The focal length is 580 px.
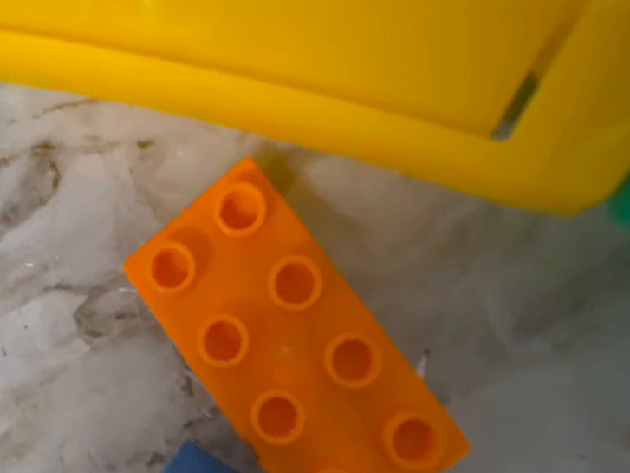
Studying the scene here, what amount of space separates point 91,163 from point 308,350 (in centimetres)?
5.9

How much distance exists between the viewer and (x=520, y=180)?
3.78 inches

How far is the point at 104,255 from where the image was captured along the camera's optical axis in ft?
0.39

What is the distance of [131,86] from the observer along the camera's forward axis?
94 mm

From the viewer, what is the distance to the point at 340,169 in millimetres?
128

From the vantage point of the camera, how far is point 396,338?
0.12 meters

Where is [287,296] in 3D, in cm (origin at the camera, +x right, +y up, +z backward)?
(-0.6, -1.0, -11.3)

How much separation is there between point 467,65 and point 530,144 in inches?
0.52

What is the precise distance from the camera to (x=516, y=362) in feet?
0.41

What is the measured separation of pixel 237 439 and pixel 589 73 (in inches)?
3.04

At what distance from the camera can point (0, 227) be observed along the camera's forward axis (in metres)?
0.12

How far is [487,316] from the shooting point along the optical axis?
0.411 feet

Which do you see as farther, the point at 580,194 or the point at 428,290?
the point at 428,290

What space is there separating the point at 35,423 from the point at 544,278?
0.10m

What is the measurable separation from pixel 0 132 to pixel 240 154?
0.05m

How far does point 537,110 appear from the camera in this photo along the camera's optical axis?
0.09 meters

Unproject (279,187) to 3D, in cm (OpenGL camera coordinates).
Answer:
(-0.8, 0.9, -12.6)

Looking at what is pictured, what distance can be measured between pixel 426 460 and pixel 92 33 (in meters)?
0.09

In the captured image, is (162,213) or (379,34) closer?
(379,34)

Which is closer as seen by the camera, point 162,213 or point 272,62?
point 272,62

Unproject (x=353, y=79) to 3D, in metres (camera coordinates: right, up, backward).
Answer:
(0.004, 0.020, -0.091)
